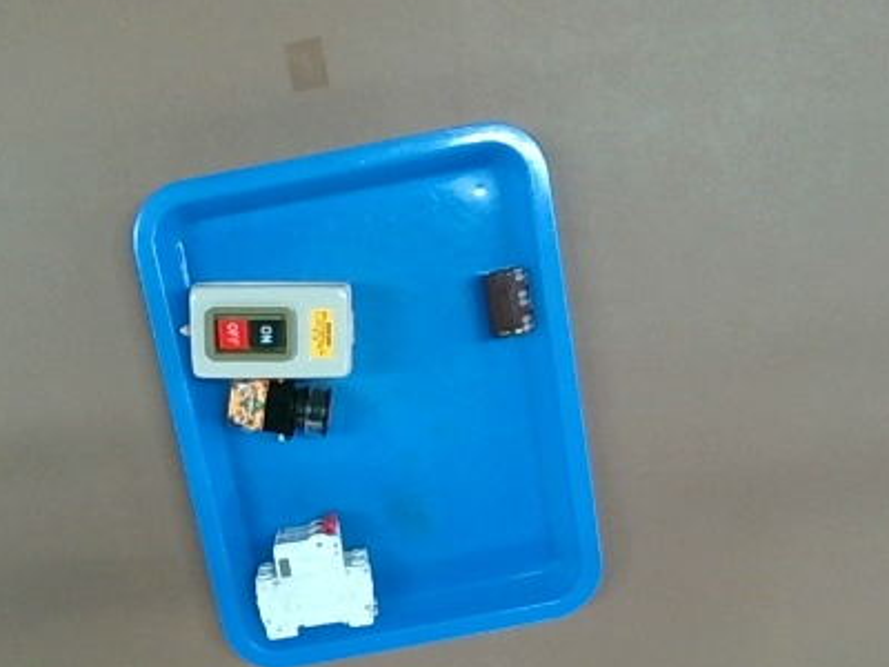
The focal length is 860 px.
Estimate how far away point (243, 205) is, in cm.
56.1
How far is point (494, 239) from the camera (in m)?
0.574
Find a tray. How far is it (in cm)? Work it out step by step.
Pixel: (452, 459)
Edges: (330, 154), (423, 641)
Size in pixels = √((423 − 330)² + (641 − 154)²) = 496 px
Actual size ≈ 33.2 cm
Distance = focal length × actual size / size in pixels = 860 × 33.2 / 496 = 57.6 cm
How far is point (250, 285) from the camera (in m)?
0.532
